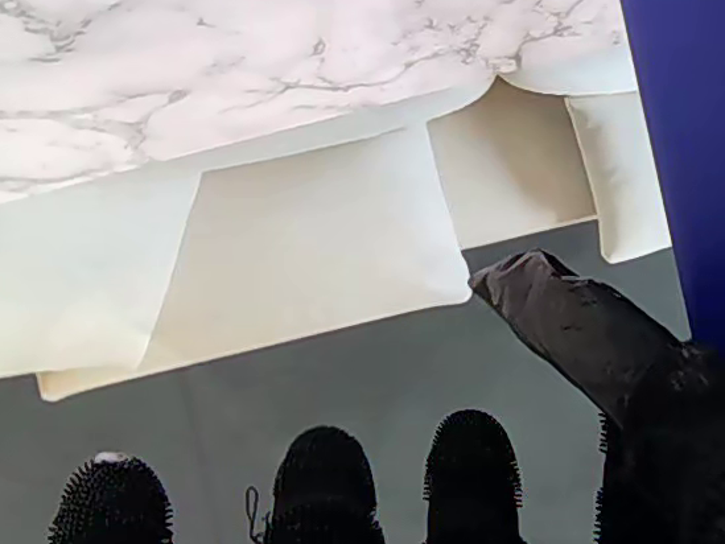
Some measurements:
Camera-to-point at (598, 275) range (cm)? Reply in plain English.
Looks like 59.0 cm.

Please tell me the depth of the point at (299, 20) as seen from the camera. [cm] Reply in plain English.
I'd estimate 30.0 cm.

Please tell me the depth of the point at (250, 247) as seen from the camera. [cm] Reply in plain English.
Roughly 57.5 cm from the viewpoint.

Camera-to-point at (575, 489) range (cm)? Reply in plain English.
It's 56.7 cm away.

